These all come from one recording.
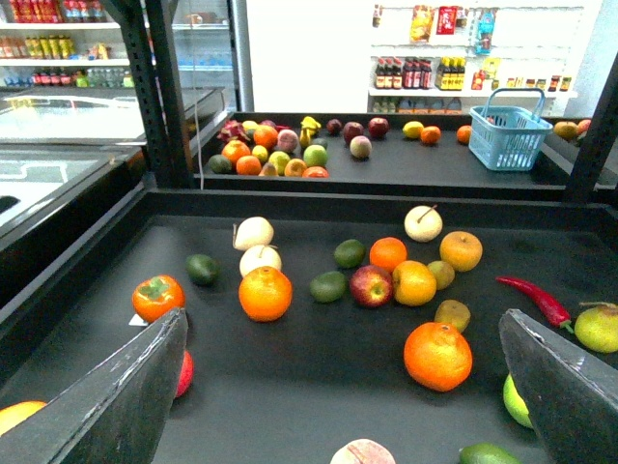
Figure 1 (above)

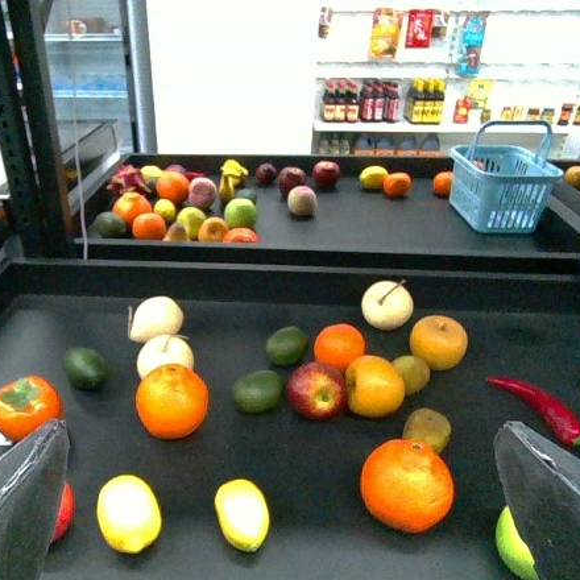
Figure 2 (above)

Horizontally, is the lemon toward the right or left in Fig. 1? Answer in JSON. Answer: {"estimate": "right"}
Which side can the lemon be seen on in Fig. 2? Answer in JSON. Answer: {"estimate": "left"}
